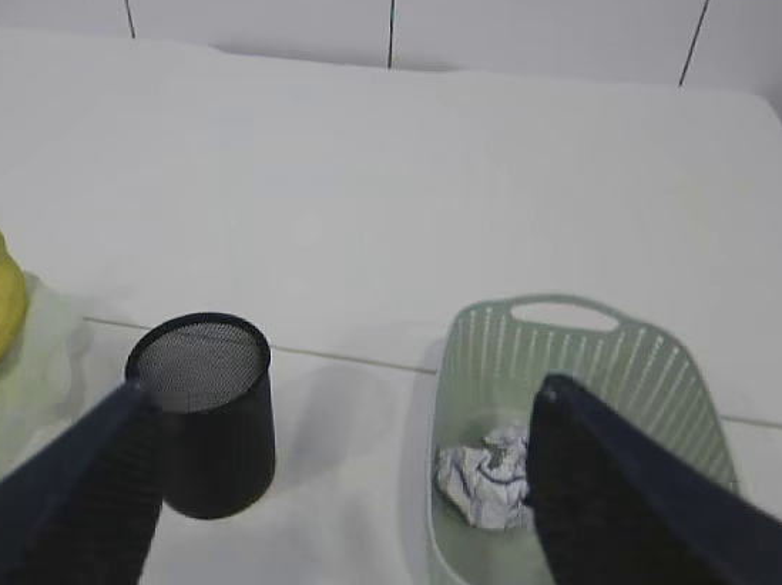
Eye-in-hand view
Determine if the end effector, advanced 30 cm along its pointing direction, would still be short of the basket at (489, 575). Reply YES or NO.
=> NO.
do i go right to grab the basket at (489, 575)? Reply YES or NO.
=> YES.
